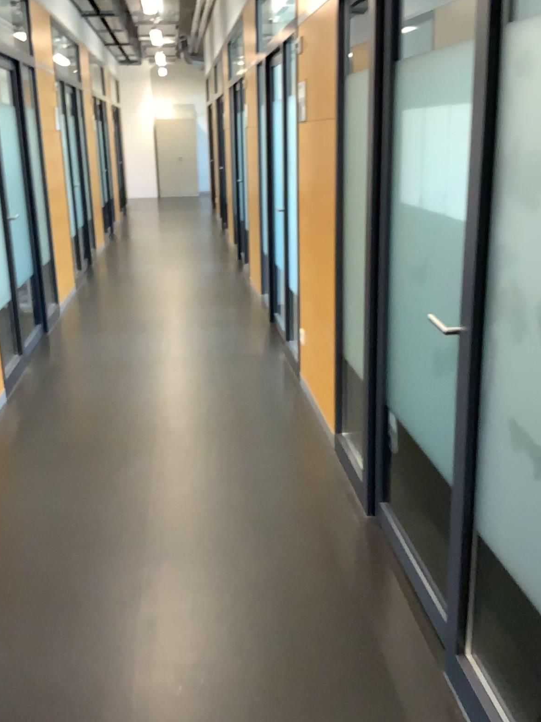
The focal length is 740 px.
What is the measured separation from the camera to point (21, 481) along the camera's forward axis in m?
3.38

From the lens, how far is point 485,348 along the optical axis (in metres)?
1.85

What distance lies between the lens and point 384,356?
9.50 feet

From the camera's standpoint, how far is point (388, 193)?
268 centimetres

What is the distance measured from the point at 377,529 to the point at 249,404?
147cm

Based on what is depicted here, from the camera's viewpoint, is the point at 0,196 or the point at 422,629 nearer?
the point at 422,629

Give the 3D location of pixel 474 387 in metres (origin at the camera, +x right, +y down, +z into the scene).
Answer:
(0.52, 0.07, 1.92)

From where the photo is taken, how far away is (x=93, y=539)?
2899 millimetres

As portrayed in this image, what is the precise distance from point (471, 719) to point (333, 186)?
2.39 meters

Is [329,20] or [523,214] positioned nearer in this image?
[523,214]

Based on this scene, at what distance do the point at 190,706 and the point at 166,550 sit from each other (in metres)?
0.80

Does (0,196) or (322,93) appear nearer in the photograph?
(322,93)

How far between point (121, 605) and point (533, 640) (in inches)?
51.0

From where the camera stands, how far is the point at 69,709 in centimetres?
207

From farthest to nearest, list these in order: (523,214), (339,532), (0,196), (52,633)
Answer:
(0,196) → (339,532) → (52,633) → (523,214)

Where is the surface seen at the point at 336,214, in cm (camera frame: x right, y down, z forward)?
(32, -72, 360)

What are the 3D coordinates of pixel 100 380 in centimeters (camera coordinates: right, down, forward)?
(-107, 12, 467)

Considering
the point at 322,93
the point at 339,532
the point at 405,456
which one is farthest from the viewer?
the point at 322,93

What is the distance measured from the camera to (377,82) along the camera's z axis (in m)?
2.55

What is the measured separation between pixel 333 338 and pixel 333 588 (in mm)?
1456

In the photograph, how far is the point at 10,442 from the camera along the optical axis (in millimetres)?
3780

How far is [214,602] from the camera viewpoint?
2.53m

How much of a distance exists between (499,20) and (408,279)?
1068 millimetres
